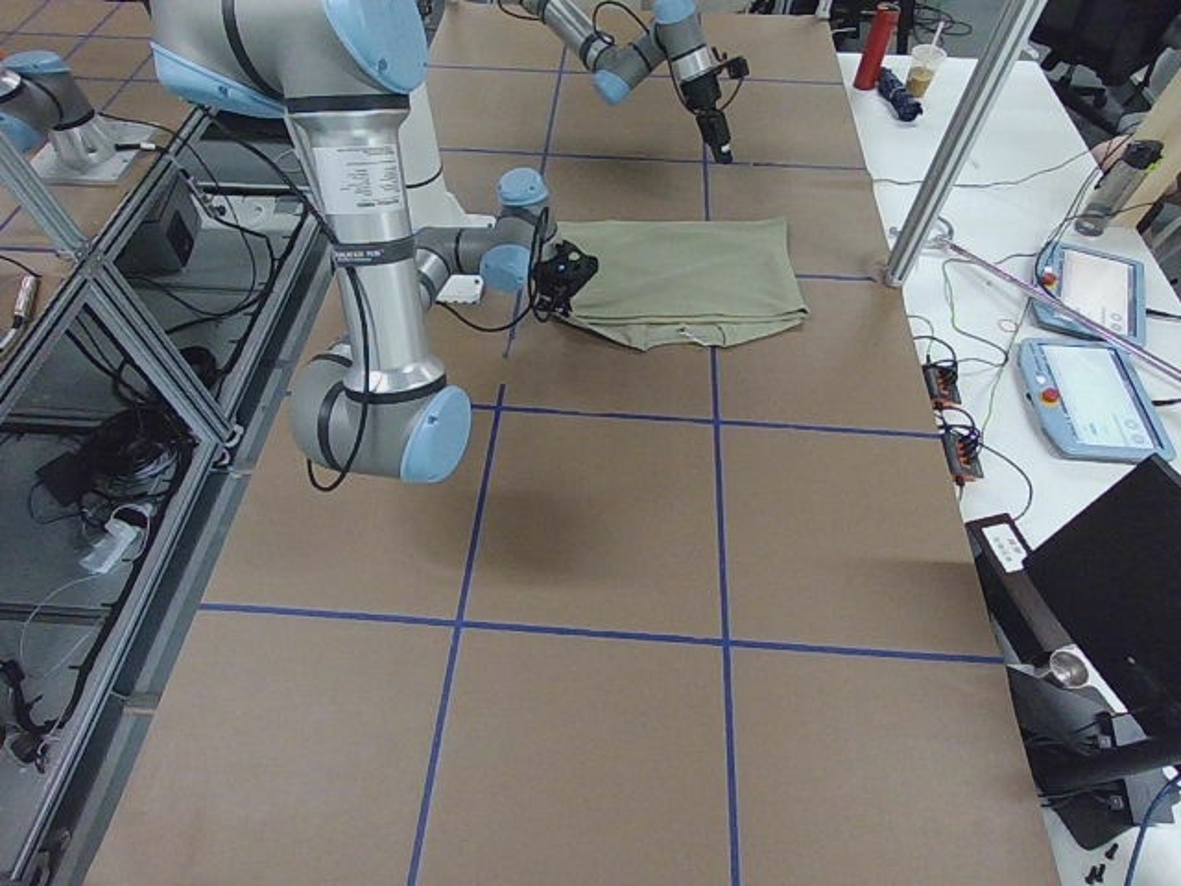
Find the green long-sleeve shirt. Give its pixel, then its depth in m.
(654, 283), 1.430 m
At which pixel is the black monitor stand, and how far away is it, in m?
(1095, 768), 0.900 m
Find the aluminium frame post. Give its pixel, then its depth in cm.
(1015, 30), 101.6 cm
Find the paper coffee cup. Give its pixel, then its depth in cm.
(925, 58), 200.7 cm
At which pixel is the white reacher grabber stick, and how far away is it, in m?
(940, 240), 1.674 m
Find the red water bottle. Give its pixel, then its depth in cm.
(882, 30), 194.2 cm
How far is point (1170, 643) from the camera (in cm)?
81.2
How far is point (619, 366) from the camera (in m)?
1.311
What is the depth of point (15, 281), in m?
1.452
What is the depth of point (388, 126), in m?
0.659
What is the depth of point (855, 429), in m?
1.231
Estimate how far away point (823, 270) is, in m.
1.466
